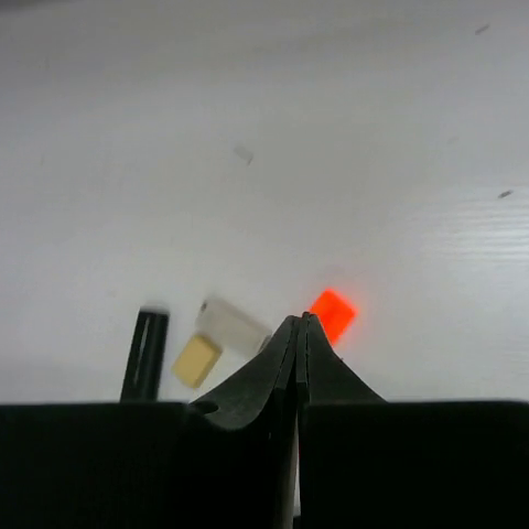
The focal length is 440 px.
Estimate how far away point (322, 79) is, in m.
0.31
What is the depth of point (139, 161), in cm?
35.5
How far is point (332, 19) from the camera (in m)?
0.32
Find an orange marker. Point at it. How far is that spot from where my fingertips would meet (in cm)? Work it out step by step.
Where the fingertips would meet: at (303, 324), depth ≈ 14.9 cm
Orange marker: at (335, 311), depth ≈ 27.7 cm
Ahead = object depth − fingertip depth = 27.7 − 14.9 = 12.8 cm
Right of the fingertips ≈ 1.6 cm
Down from the fingertips ≈ 0.8 cm
Total distance = √(ahead² + right² + down²) = √(12.8² + 1.6² + 0.8²) = 12.9 cm
